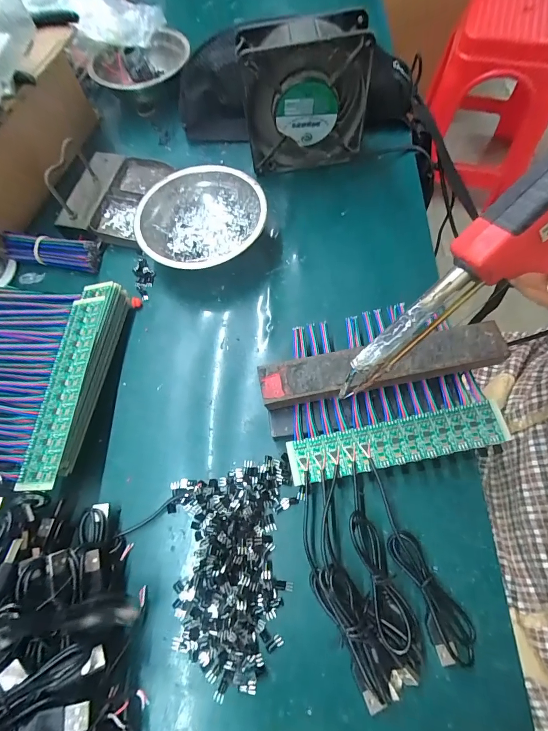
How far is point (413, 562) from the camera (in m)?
0.242
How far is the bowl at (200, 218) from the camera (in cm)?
36.1
